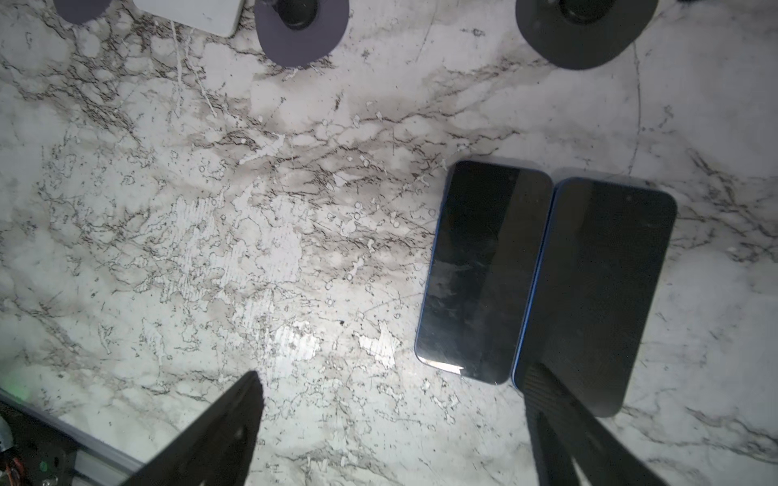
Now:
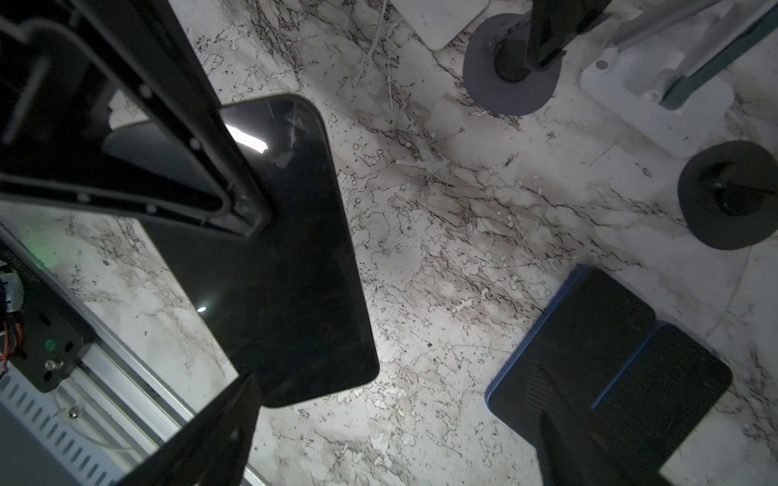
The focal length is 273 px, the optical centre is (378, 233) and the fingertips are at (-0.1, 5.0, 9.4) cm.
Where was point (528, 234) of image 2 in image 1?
[387, 164]
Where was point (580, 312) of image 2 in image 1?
[467, 217]
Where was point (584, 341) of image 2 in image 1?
[484, 245]
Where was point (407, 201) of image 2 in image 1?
[264, 194]
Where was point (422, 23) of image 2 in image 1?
[206, 20]
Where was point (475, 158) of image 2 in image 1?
[306, 119]
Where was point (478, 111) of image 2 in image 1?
[290, 73]
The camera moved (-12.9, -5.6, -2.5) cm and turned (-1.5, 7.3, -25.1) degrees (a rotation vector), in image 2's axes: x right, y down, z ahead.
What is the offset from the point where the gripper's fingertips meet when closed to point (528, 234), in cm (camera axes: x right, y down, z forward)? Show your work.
Match in image 1: (387, 164)
Lens distortion: small
Corrected for the turn = (387, 164) rotated by (1.5, -7.3, 25.1) degrees = (383, 160)
Shift in x = 383 - 528 = -145 px
Pixels from centre = 383 - 378 = 5 px
Depth = (focal length * move right - pixels from centre * move ahead) / shift = (273 * (-12.9) - 5 * (-2.5)) / (-145) = (-3521.7 - (-12.5)) / (-145) = -3509.2 / (-145) = 24.2 cm
Right of the camera = (x - centre x) * depth / focal length = (528 - 378) * 24.2 / 273 = 13.3 cm
Down from the camera = (y - centre y) * depth / focal length = (234 - 233) * 24.2 / 273 = 0.1 cm
Offset = (right, down, depth) - fingertips = (13.3, 0.1, 24.2) - (-0.1, 5.0, 9.4) = (13.4, -4.9, 14.8) cm
Would closing now pinch that exact spot? no
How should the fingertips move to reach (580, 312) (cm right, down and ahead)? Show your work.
Match in image 1: (467, 217)
Lens distortion: small
Corrected for the turn = (467, 217) rotated by (1.5, -7.3, 25.1) degrees = (431, 241)
Shift in x = 431 - 580 = -149 px
Pixels from centre = 431 - 378 = 53 px
Depth = (focal length * move right - pixels from centre * move ahead) / shift = (273 * (-12.9) - 53 * (-2.5)) / (-149) = (-3521.7 - (-132.5)) / (-149) = -3389.2 / (-149) = 22.7 cm
Right of the camera: about 16.8 cm
Down from the camera: about 6.3 cm
Offset = (right, down, depth) - fingertips = (16.8, 6.3, 22.7) - (-0.1, 5.0, 9.4) = (16.9, 1.3, 13.3) cm
Would closing now pinch that exact spot? no
